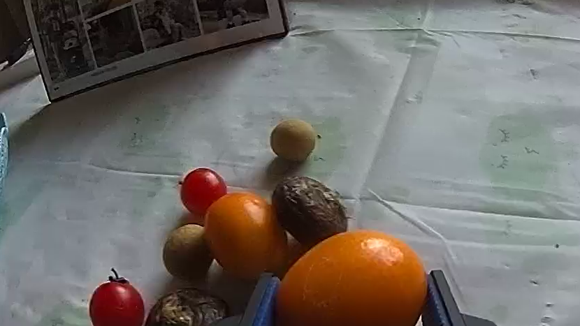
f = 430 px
Operator: If the rough dark brown oval fruit located at x=311, y=212 were moved to exactly where the round bumpy orange located at x=349, y=304 is, would it look bigger in the photo?
Robot: Yes.
Operator: If the image is covered over from the top downward, is the rough dark brown oval fruit located at x=311, y=212 hidden before the round bumpy orange located at x=349, y=304?
Robot: Yes.
Operator: First claim: the round bumpy orange located at x=349, y=304 is closer to the camera than the rough dark brown oval fruit located at x=311, y=212. Second claim: the rough dark brown oval fruit located at x=311, y=212 is closer to the camera than the round bumpy orange located at x=349, y=304. Which should be accepted, the second claim or the first claim?
Robot: The first claim.
Operator: If you spun the picture half a turn, which of the round bumpy orange located at x=349, y=304 or the small round tan fruit located at x=291, y=139 would sit higher in the frame?
Robot: The round bumpy orange.
